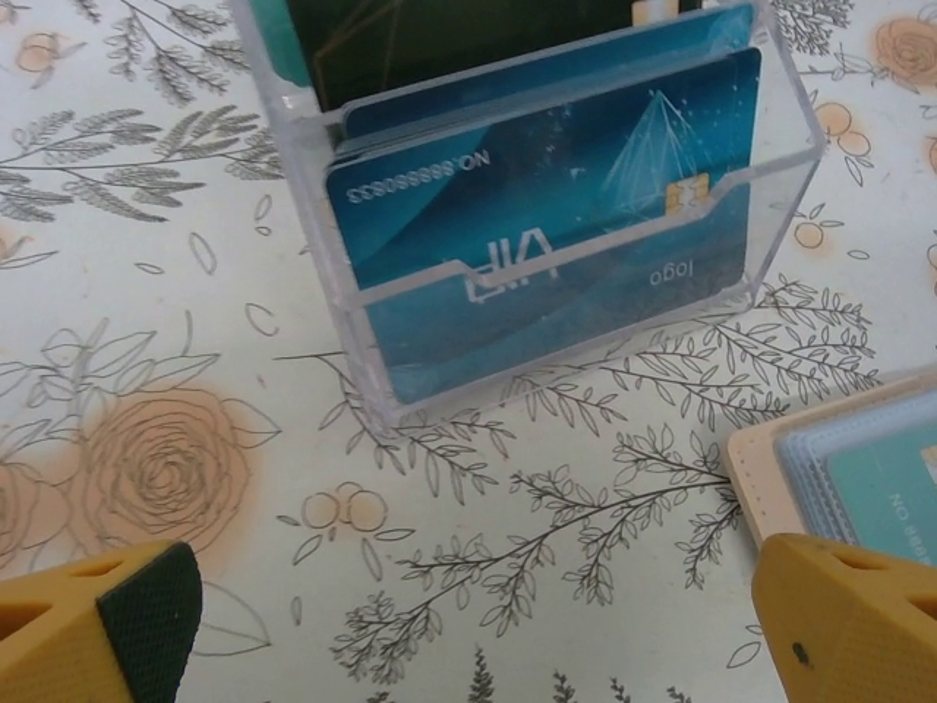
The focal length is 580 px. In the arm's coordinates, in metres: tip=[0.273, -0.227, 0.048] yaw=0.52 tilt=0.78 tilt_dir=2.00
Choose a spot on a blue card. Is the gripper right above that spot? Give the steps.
Blue card: pixel (492, 194)
Spot straight below the gripper: (459, 561)
Gap right in the picture ≈ 0.006 m
Gap up in the picture ≈ 0.068 m
Picture right, in the arm's axes = (cos(yaw), sin(yaw)) = (cos(0.52), sin(0.52)) = (0.868, 0.497)
Picture up, in the arm's axes = (-sin(yaw), cos(yaw)) = (-0.497, 0.868)
Move = gap right × picture right + gap up × picture up = 0.006 × (0.868, 0.497) + 0.068 × (-0.497, 0.868) = (-0.029, 0.062) m
New position = tip + move = (0.273, -0.227) + (-0.029, 0.062) = (0.244, -0.165) m
Length of the move = √((-0.029)² + 0.062²) = 0.068 m
Lined up (within 0.02 m)? 0.068 ≥ 0.02, so no
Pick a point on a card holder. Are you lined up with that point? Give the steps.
Card holder: pixel (532, 213)
Spot straight below the gripper: (459, 561)
Gap right in the picture ≈ 0.014 m
Gap up in the picture ≈ 0.067 m
Picture right, in the arm's axes = (cos(yaw), sin(yaw)) = (cos(0.52), sin(0.52)) = (0.868, 0.497)
Picture up, in the arm's axes = (-sin(yaw), cos(yaw)) = (-0.497, 0.868)
Move = gap right × picture right + gap up × picture up = 0.014 × (0.868, 0.497) + 0.067 × (-0.497, 0.868) = (-0.021, 0.065) m
New position = tip + move = (0.273, -0.227) + (-0.021, 0.065) = (0.252, -0.162) m
Length of the move = √((-0.021)² + 0.065²) = 0.068 m
Lined up (within 0.02 m)? 0.068 ≥ 0.02, so no
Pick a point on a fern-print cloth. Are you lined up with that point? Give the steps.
Fern-print cloth: pixel (545, 548)
Spot straight below the gripper: (459, 561)
Gap right in the picture ≈ 0.021 m
Gap up in the picture ≈ 0.002 m
Picture right, in the arm's axes = (cos(yaw), sin(yaw)) = (cos(0.52), sin(0.52)) = (0.868, 0.497)
Picture up, in the arm's axes = (-sin(yaw), cos(yaw)) = (-0.497, 0.868)
Move = gap right × picture right + gap up × picture up = 0.021 × (0.868, 0.497) + 0.002 × (-0.497, 0.868) = (0.017, 0.012) m
New position = tip + move = (0.273, -0.227) + (0.017, 0.012) = (0.290, -0.215) m
Length of the move = √(0.017² + 0.012²) = 0.021 m
Lined up (within 0.02 m)? 0.021 ≥ 0.02, so no
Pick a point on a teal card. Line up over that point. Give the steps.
Teal card: pixel (883, 479)
Spot straight below the gripper: (459, 561)
Gap right in the picture ≈ 0.098 m
Gap up in the picture ≈ 0.016 m
Picture right, in the arm's axes = (cos(yaw), sin(yaw)) = (cos(0.52), sin(0.52)) = (0.868, 0.497)
Picture up, in the arm's axes = (-sin(yaw), cos(yaw)) = (-0.497, 0.868)
Move = gap right × picture right + gap up × picture up = 0.098 × (0.868, 0.497) + 0.016 × (-0.497, 0.868) = (0.077, 0.063) m
New position = tip + move = (0.273, -0.227) + (0.077, 0.063) = (0.350, -0.164) m
Length of the move = √(0.077² + 0.063²) = 0.099 m
Already lined up (within 0.02 m)? 0.099 ≥ 0.02, so no
